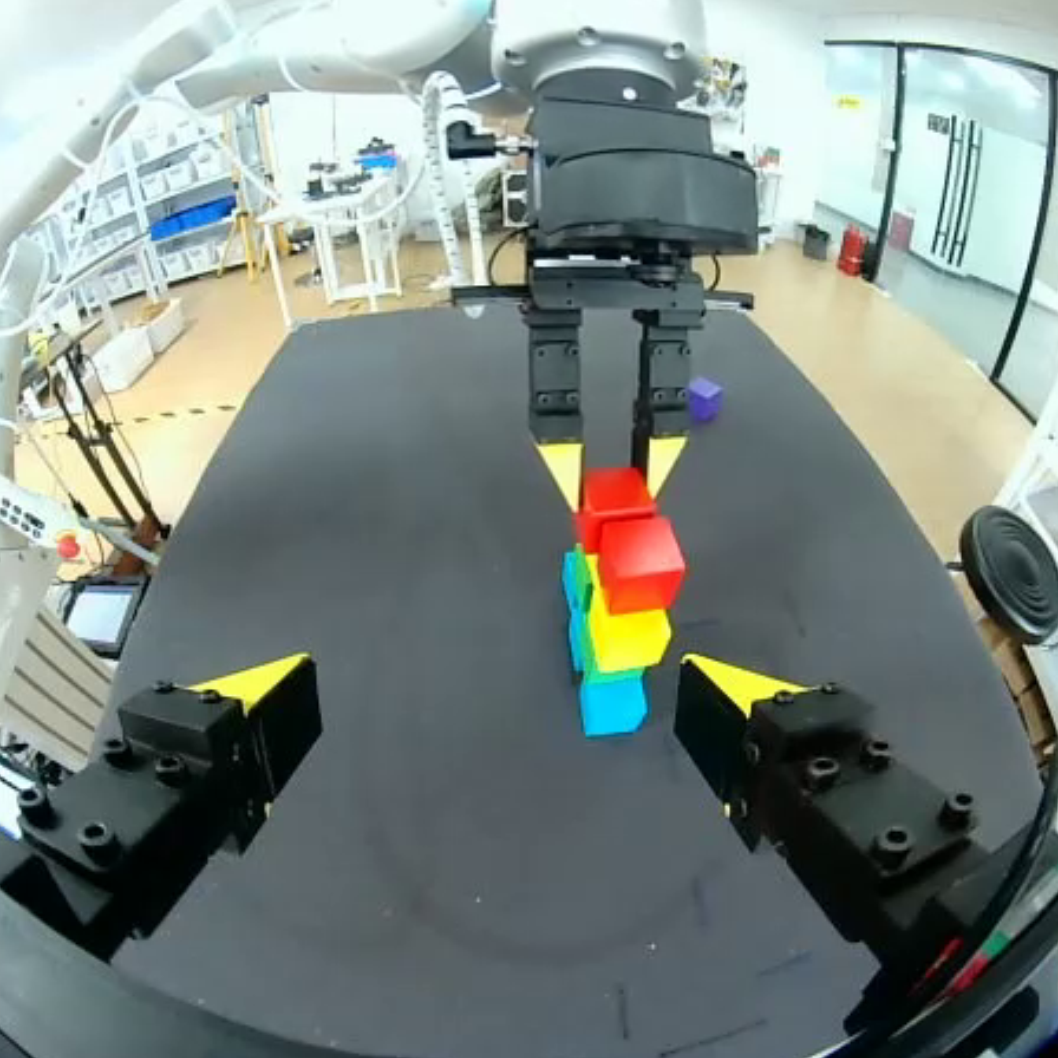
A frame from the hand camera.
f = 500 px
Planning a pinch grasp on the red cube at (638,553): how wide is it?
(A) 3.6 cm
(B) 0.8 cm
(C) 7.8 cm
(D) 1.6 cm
(A) 3.6 cm
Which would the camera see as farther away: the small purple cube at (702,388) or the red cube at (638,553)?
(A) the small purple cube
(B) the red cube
(A) the small purple cube
